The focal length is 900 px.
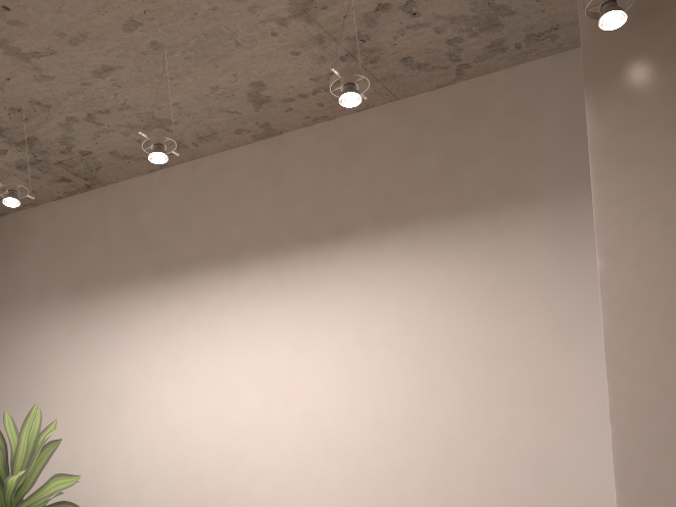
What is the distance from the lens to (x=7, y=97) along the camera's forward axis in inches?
153

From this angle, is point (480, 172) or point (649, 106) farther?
point (480, 172)

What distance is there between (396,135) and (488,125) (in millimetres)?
409

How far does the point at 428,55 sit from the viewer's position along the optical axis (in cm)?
364

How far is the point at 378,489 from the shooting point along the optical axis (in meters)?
3.48

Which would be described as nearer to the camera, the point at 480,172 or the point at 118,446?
the point at 480,172

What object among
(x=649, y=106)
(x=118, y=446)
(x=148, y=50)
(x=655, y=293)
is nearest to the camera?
(x=655, y=293)

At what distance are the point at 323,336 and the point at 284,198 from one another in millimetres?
704

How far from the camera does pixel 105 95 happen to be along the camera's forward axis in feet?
12.7

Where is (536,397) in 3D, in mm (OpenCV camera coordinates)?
(713, 521, 3281)

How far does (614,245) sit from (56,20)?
2.14m

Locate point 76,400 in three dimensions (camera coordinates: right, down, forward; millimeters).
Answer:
(-1330, 743, 4449)

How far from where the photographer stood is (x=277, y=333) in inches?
155

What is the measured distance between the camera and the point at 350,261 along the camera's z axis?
12.6 feet

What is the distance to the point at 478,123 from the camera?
374cm

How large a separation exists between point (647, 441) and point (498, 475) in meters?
0.97

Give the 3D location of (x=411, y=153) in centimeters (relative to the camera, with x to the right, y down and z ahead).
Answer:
(30, -41, 386)

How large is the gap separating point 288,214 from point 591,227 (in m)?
1.35

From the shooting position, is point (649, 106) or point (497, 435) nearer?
point (649, 106)

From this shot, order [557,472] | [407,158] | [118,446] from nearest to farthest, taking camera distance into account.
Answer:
1. [557,472]
2. [407,158]
3. [118,446]

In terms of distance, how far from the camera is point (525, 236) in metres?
3.49

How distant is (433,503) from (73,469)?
6.37ft

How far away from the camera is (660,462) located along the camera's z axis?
234cm
